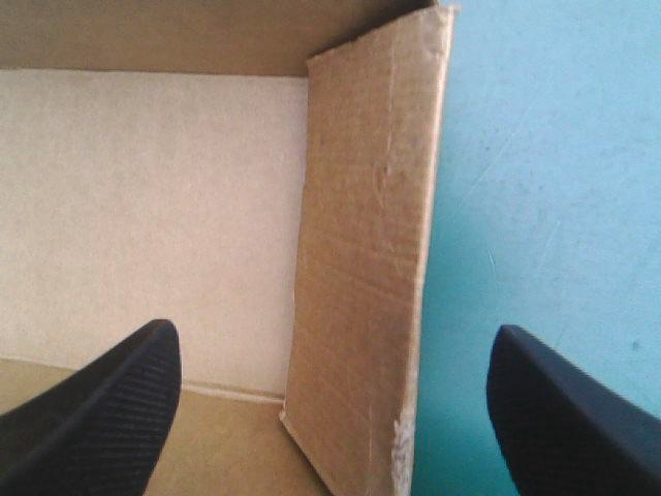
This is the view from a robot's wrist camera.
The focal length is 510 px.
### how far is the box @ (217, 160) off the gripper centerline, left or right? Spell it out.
Six centimetres left

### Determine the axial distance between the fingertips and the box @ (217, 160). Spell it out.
Seventeen centimetres

